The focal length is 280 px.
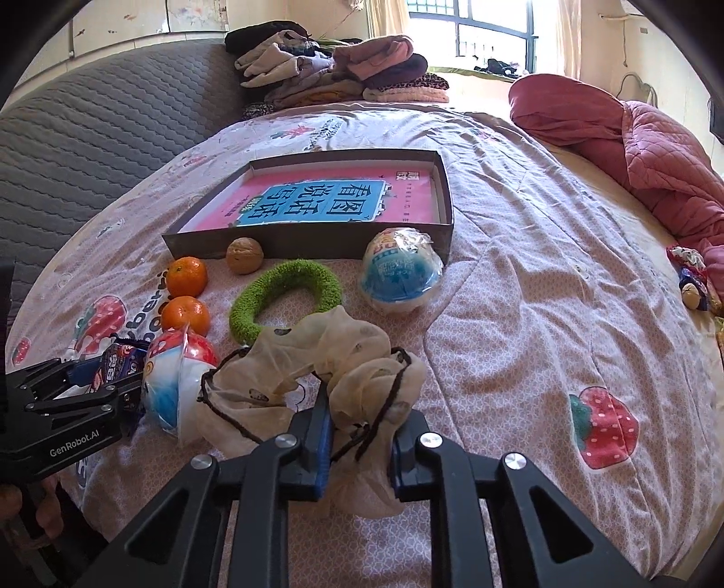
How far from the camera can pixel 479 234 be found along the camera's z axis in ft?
0.788

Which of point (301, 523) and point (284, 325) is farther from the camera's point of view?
point (284, 325)

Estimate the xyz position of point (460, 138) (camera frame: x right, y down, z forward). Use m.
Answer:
(0.209, -0.369, 0.462)

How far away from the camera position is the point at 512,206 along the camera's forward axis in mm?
276

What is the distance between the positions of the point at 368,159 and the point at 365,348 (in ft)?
1.149

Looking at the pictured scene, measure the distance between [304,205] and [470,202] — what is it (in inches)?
7.50

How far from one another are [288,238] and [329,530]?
8.28 inches

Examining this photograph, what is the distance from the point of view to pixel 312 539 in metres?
0.099

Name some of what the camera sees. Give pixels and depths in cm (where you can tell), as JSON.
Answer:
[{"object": "pink book", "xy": [317, 199], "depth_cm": 30.3}, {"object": "blue-and-white wrapped ball", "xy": [401, 276], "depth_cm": 15.0}, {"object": "shallow box", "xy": [446, 199]}, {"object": "cream hair scrunchie", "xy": [321, 372], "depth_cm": 10.4}]

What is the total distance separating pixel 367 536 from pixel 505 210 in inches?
12.96

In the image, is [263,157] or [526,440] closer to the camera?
[526,440]

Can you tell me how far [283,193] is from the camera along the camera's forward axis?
13.02 inches

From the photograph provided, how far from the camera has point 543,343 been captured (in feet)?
0.482

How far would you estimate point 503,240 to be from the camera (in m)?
0.227

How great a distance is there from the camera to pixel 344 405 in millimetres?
90

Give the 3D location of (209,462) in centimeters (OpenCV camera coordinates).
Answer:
(-4.2, 4.1, 6.3)

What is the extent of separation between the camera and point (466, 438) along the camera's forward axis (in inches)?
4.89

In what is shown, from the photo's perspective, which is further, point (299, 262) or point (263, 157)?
point (263, 157)
